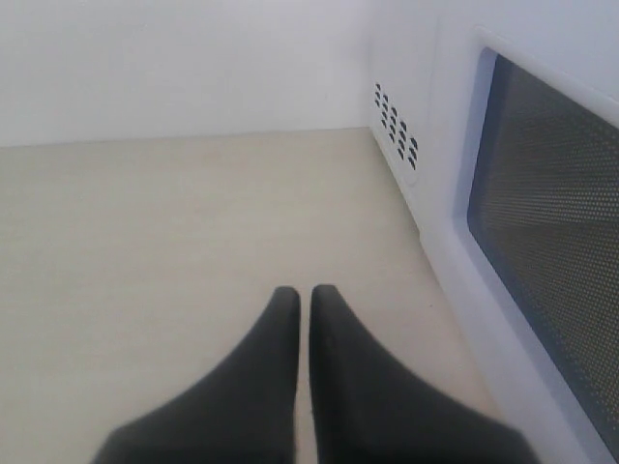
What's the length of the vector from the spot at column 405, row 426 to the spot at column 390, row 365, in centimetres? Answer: It comes to 2.2 cm.
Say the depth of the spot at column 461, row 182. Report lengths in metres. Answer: I'd say 0.339 m.
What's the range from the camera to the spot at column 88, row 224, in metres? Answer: Approximately 0.489 m.
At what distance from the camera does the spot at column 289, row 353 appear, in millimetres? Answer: 84 mm.
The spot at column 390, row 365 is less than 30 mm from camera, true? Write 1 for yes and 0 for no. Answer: 0
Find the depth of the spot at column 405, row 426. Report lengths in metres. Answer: 0.057 m, roughly.
